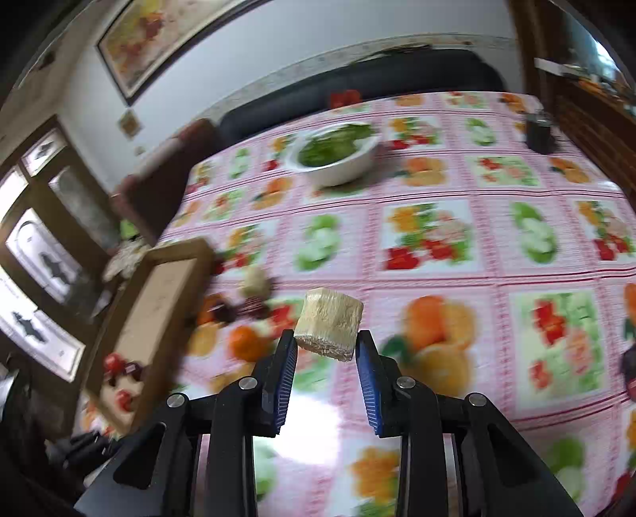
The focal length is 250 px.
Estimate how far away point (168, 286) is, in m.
0.347
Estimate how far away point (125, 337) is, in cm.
31.0
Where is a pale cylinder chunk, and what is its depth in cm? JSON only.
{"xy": [330, 318], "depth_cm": 11.4}
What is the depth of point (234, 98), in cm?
137.9
